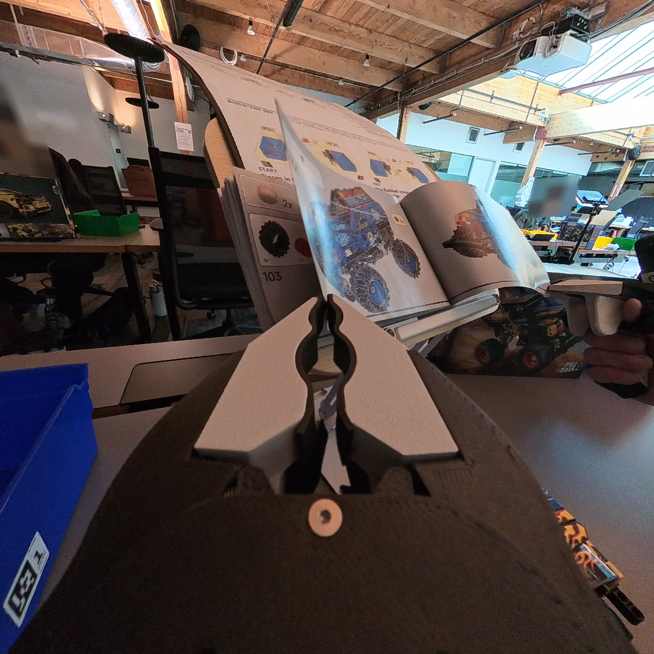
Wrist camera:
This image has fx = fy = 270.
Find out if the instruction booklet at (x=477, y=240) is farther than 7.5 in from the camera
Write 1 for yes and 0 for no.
1
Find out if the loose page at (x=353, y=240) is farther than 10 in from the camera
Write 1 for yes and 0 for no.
0
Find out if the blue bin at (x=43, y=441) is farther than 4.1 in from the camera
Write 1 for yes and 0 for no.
1
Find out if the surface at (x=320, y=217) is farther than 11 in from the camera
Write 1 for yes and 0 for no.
0
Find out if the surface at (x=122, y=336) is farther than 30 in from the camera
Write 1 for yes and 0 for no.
1
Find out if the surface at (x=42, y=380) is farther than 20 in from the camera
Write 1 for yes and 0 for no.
0
